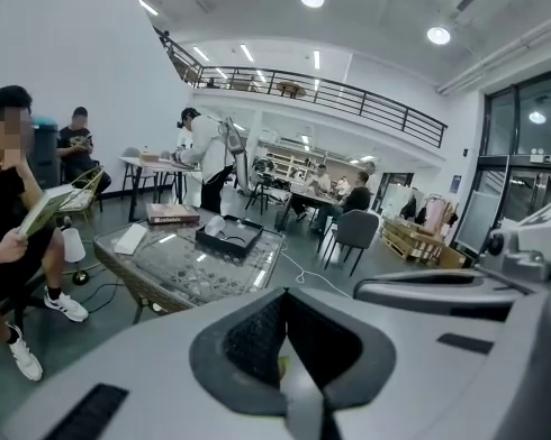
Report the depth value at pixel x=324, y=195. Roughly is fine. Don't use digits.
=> two hundred sixty-nine centimetres
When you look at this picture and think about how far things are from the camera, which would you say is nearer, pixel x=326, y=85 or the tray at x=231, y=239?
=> the tray at x=231, y=239
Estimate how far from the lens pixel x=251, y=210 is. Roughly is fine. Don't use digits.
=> three hundred thirty-five centimetres
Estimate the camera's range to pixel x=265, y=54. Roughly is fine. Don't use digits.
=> three hundred ninety-two centimetres
